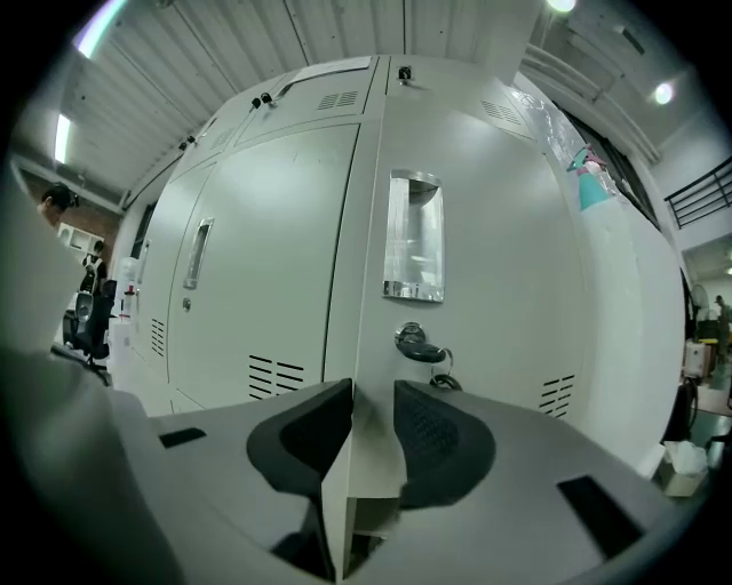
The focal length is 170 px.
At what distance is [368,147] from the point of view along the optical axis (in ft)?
0.59

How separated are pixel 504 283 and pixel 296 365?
21.2cm

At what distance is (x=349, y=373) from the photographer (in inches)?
5.80

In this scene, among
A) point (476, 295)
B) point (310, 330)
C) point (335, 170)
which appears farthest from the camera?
point (335, 170)

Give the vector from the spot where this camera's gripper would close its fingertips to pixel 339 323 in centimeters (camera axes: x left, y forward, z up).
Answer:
(1.9, 4.8, 2.7)

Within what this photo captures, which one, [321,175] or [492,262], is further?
[321,175]

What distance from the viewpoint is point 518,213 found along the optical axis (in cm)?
14.4

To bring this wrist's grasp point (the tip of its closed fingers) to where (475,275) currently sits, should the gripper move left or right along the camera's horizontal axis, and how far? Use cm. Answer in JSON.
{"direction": "right", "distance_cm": 10.2}

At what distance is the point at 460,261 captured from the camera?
0.14 m

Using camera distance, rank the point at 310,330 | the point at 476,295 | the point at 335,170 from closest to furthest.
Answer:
the point at 476,295, the point at 310,330, the point at 335,170

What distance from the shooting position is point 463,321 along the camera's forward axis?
0.13m

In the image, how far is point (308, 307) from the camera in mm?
161

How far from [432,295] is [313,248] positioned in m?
0.12

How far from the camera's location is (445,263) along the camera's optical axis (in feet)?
0.46

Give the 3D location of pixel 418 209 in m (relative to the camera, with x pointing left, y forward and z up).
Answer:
(-0.047, 0.147, 0.080)

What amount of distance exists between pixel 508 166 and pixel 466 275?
175mm

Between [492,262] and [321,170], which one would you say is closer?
[492,262]

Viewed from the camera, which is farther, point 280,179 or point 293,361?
point 280,179

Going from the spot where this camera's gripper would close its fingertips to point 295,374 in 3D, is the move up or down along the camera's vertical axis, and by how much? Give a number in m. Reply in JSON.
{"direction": "down", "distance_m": 0.024}

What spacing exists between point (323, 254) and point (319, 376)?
0.12m

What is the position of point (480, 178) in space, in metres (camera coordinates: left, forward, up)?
(-0.125, 0.149, 0.129)

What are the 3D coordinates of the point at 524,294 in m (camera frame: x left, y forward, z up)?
(-0.153, 0.135, 0.001)

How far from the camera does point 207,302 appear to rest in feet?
0.59

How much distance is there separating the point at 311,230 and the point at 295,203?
0.05 metres

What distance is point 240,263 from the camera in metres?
0.18

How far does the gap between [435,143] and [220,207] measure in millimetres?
313

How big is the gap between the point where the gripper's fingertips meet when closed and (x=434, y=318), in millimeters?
76
